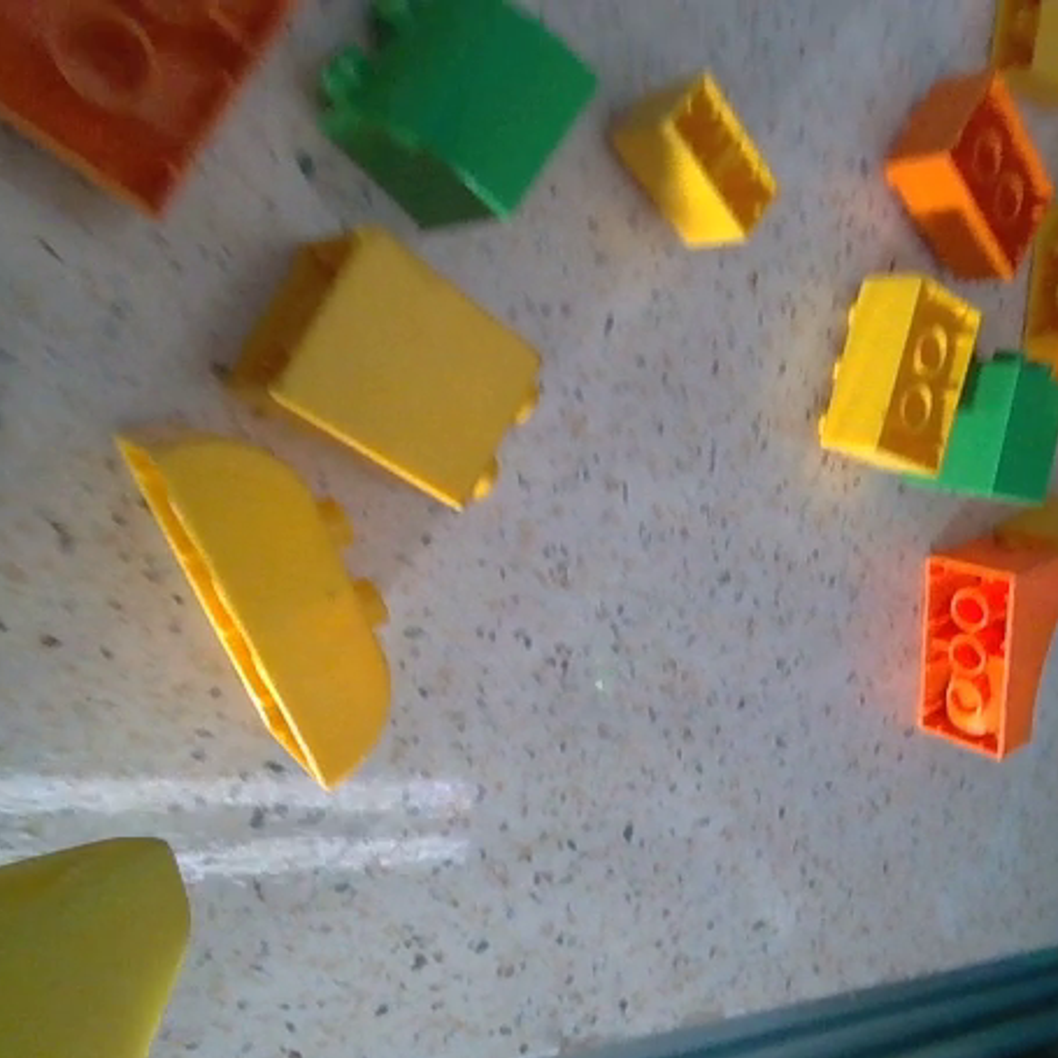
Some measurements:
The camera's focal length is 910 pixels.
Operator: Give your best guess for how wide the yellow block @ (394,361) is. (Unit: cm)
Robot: approximately 3.2 cm
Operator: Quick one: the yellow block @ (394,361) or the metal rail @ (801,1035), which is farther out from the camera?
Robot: the metal rail
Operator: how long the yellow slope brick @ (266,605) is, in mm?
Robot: approximately 59 mm
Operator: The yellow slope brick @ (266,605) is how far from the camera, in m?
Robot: approximately 0.141 m
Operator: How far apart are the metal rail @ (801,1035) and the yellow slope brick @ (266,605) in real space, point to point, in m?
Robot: approximately 0.263 m
